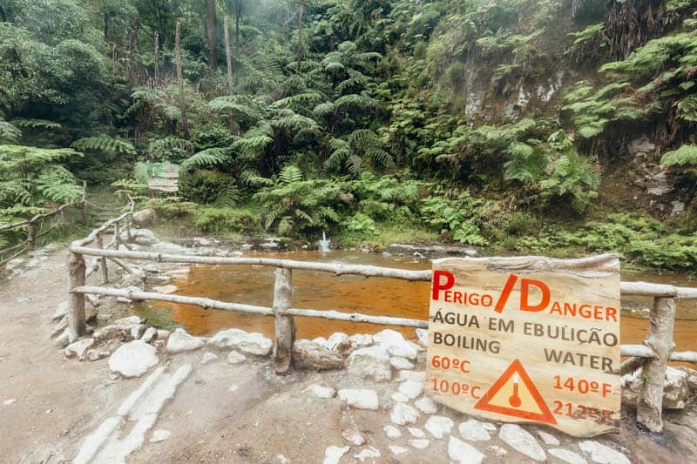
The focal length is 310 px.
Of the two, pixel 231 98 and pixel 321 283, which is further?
pixel 231 98

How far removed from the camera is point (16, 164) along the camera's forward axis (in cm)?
732

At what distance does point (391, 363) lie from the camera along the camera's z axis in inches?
95.0

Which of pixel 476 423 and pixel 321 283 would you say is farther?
pixel 321 283

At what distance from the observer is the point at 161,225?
352 inches

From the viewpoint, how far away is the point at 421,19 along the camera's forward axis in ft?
42.9

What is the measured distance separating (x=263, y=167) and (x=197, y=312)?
337 inches

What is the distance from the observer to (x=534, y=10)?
9.49 meters

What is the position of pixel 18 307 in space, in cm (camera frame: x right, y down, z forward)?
(-402, 92, 377)

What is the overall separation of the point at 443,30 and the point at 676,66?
7.70 meters

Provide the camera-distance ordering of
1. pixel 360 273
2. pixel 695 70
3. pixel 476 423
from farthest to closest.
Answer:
1. pixel 695 70
2. pixel 360 273
3. pixel 476 423

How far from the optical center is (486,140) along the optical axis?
8766mm

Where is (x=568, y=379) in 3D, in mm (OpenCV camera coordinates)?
(1219, 816, 1714)

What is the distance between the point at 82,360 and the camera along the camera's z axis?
2.50m

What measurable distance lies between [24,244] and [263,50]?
1458 cm

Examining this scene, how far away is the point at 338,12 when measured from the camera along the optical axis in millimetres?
17016

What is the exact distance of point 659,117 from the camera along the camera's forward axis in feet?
23.2

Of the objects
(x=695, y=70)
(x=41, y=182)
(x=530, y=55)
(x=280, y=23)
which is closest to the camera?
(x=695, y=70)

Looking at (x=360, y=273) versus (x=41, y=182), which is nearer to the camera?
(x=360, y=273)

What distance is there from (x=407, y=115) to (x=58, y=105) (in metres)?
12.4

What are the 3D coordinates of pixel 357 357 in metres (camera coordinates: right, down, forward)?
(0.07, 0.98, 2.42)

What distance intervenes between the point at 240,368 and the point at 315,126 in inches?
393

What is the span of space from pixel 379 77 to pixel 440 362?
48.1ft
